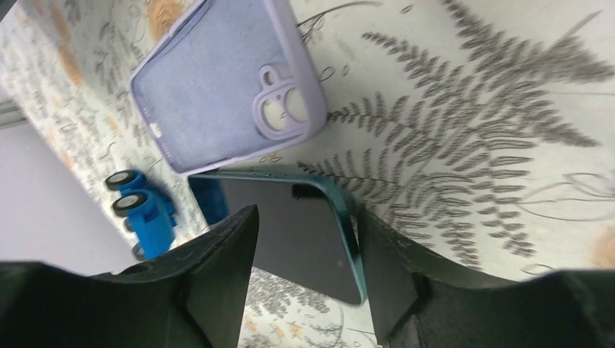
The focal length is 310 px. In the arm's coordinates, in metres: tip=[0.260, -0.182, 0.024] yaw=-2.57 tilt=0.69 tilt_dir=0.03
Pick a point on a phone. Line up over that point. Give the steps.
Phone: at (308, 253)
Where the gripper would land: (316, 205)
Gap right in the picture ≈ -0.007 m
Gap up in the picture ≈ -0.040 m
Picture right, in the arm's axes = (cos(yaw), sin(yaw)) = (cos(-2.57), sin(-2.57)) = (-0.841, -0.541)
Picture up, in the arm's axes = (-sin(yaw), cos(yaw)) = (0.541, -0.841)
Move = gap right × picture right + gap up × picture up = -0.007 × (-0.841, -0.541) + (-0.040) × (0.541, -0.841) = (-0.016, 0.037) m
Target = tip + move = (0.260, -0.182) + (-0.016, 0.037) = (0.244, -0.145) m
Distance to move = √((-0.016)² + 0.037²) = 0.040 m
Lined up before the move (within 0.02 m)? 0.040 ≥ 0.02, so no
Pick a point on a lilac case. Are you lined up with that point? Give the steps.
Lilac case: at (227, 65)
Where the gripper would land: (316, 205)
Gap right in the picture ≈ -0.059 m
Gap up in the picture ≈ 0.060 m
Picture right, in the arm's axes = (cos(yaw), sin(yaw)) = (cos(-2.57), sin(-2.57)) = (-0.841, -0.541)
Picture up, in the arm's axes = (-sin(yaw), cos(yaw)) = (0.541, -0.841)
Move = gap right × picture right + gap up × picture up = -0.059 × (-0.841, -0.541) + 0.060 × (0.541, -0.841) = (0.082, -0.019) m
Target = tip + move = (0.260, -0.182) + (0.082, -0.019) = (0.342, -0.201) m
Distance to move = √(0.082² + (-0.019)²) = 0.084 m
Lined up (within 0.02 m)? 0.084 ≥ 0.02, so no
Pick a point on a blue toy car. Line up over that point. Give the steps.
Blue toy car: at (143, 206)
Where the gripper would land: (316, 205)
Gap right in the picture ≈ -0.153 m
Gap up in the picture ≈ -0.055 m
Picture right, in the arm's axes = (cos(yaw), sin(yaw)) = (cos(-2.57), sin(-2.57)) = (-0.841, -0.541)
Picture up, in the arm's axes = (-sin(yaw), cos(yaw)) = (0.541, -0.841)
Move = gap right × picture right + gap up × picture up = -0.153 × (-0.841, -0.541) + (-0.055) × (0.541, -0.841) = (0.099, 0.129) m
Target = tip + move = (0.260, -0.182) + (0.099, 0.129) = (0.359, -0.053) m
Distance to move = √(0.099² + 0.129²) = 0.163 m
Lined up before the move (within 0.02 m)? 0.163 ≥ 0.02, so no
